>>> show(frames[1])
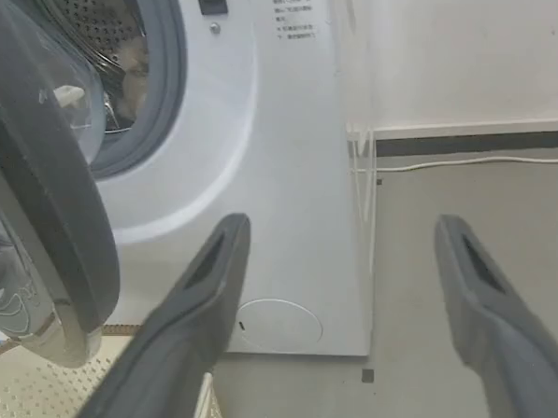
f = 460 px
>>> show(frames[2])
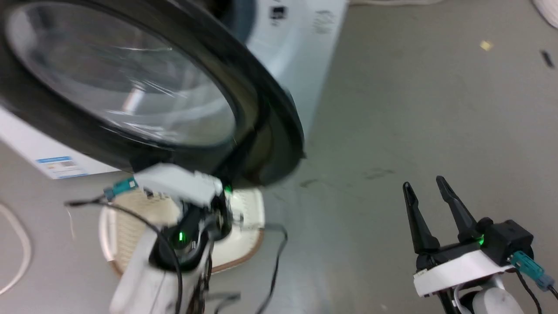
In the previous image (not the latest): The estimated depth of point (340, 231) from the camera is 18.6 inches.
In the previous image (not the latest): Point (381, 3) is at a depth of 32.8 inches.
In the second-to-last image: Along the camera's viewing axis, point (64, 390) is 24.4 inches out.
